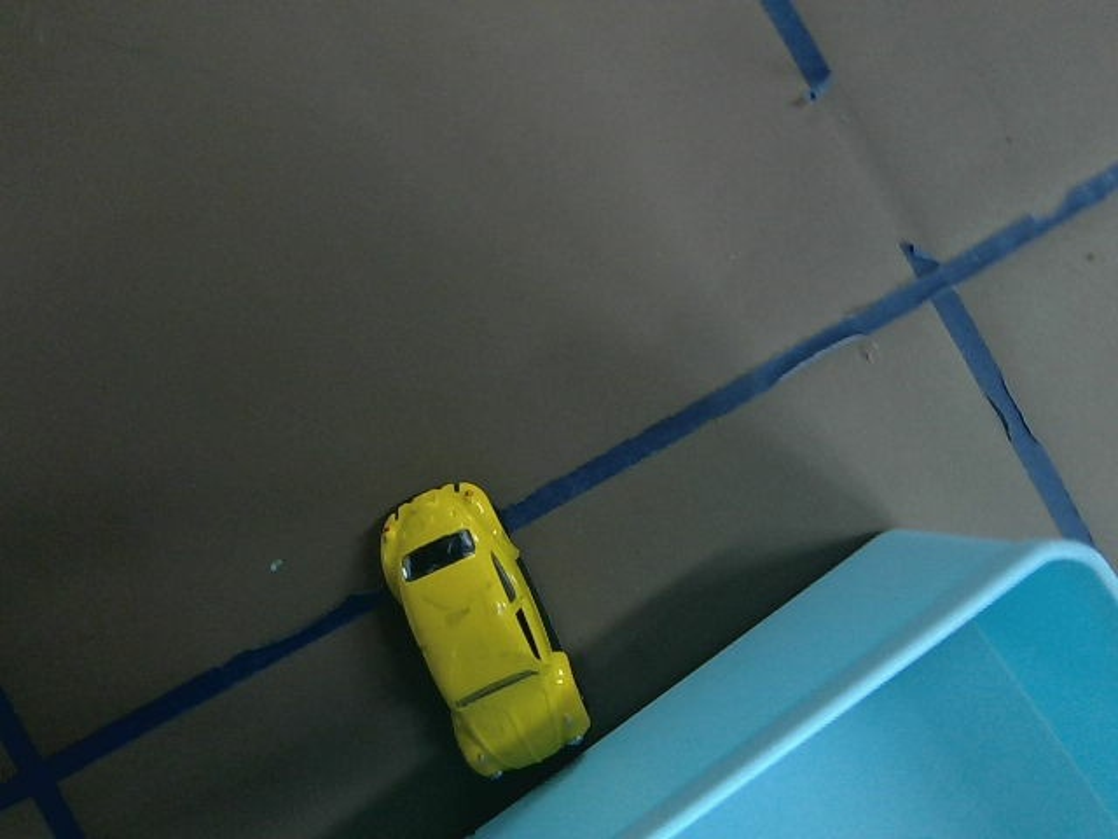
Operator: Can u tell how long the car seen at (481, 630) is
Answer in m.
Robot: 0.101 metres.
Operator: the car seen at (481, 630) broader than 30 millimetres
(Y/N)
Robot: Y.
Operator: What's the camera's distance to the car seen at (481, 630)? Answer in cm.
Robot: 27.0 centimetres.
